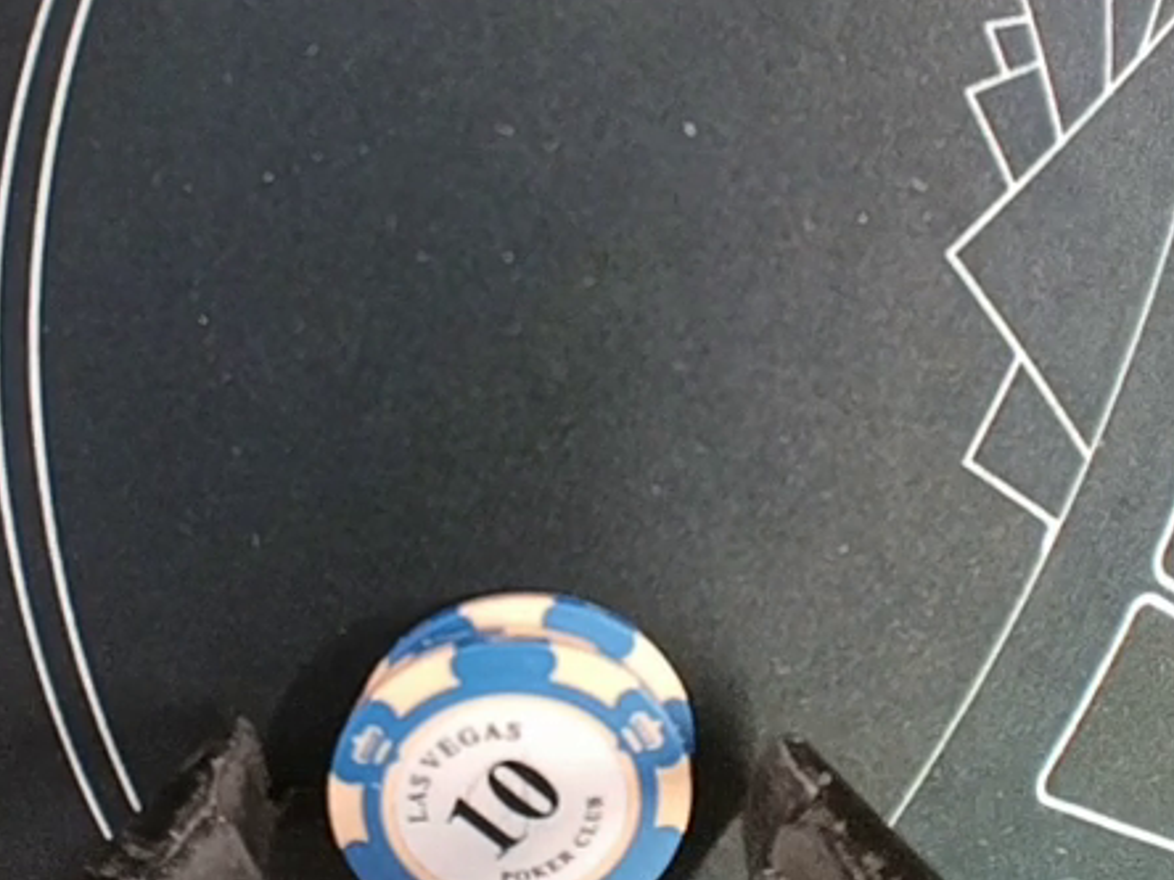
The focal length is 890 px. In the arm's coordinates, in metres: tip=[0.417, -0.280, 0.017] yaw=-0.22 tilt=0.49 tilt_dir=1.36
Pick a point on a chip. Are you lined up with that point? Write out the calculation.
Chip: at (511, 772)
Where the gripper would land: (506, 787)
Gap right in the picture ≈ 0.001 m
Gap up in the picture ≈ 0.006 m
Picture right, in the arm's axes = (cos(yaw), sin(yaw)) = (cos(-0.22), sin(-0.22)) = (0.976, -0.218)
Picture up, in the arm's axes = (-sin(yaw), cos(yaw)) = (0.218, 0.976)
Move = gap right * picture right + gap up * picture up = 0.001 * (0.976, -0.218) + 0.006 * (0.218, 0.976) = (0.002, 0.006) m
New position = tip + move = (0.417, -0.280) + (0.002, 0.006) = (0.419, -0.274) m
Distance to move = sqrt(0.002^2 + 0.006^2) = 0.006 m
Lined up (within 0.02 m)? 0.006 < 0.02, so yes
